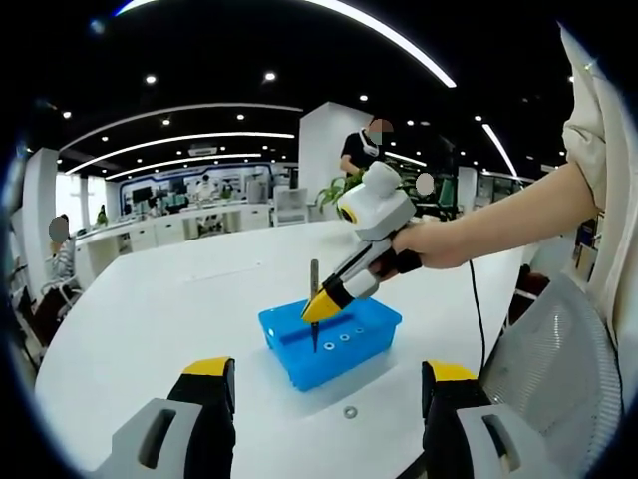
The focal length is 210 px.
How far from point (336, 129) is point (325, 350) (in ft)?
10.94

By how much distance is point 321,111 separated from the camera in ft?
9.24

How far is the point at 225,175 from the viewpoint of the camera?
14.415ft

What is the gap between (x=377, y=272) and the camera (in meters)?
0.23

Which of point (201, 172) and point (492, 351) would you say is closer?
point (492, 351)

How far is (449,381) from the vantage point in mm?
78

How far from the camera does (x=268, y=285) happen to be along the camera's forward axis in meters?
0.48

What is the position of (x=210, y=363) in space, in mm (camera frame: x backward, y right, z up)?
(-88, -63, -54)

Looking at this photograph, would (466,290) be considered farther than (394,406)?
Yes

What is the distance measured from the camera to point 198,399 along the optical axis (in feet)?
0.19

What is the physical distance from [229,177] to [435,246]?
210.94 inches

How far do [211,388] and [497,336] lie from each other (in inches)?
16.45

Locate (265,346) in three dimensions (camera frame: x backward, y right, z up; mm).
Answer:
(-284, -97, -128)

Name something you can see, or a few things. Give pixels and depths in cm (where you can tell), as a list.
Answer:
- white table [151,319]
- blue container [298,335]: 30.6 cm
- tweezers [315,272]: 24.6 cm

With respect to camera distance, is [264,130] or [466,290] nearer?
[466,290]

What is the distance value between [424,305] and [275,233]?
0.82 m

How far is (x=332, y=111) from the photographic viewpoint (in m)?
2.71

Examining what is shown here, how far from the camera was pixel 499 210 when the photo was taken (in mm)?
169
